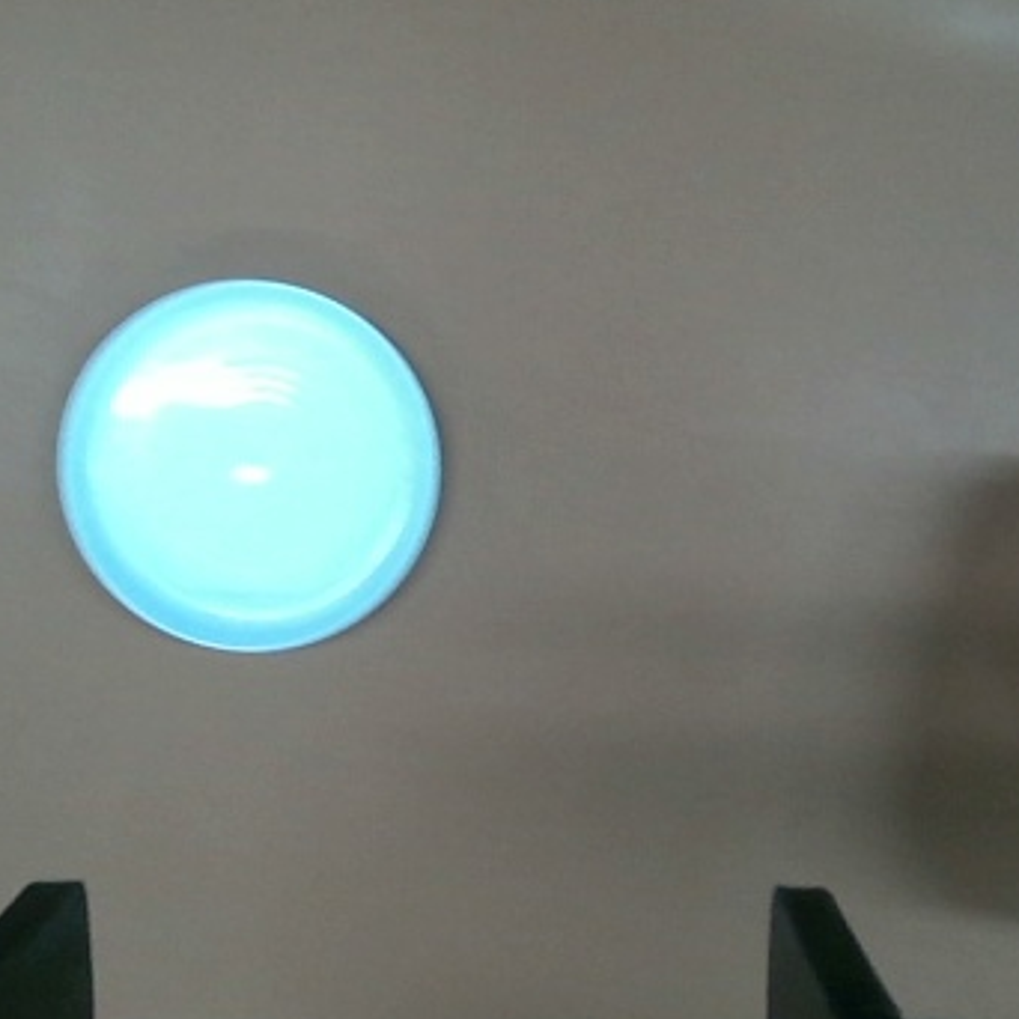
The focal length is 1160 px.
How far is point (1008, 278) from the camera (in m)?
0.629
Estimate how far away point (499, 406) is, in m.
0.606
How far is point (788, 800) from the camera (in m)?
0.629
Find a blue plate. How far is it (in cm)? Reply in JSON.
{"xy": [248, 436], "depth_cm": 58.7}
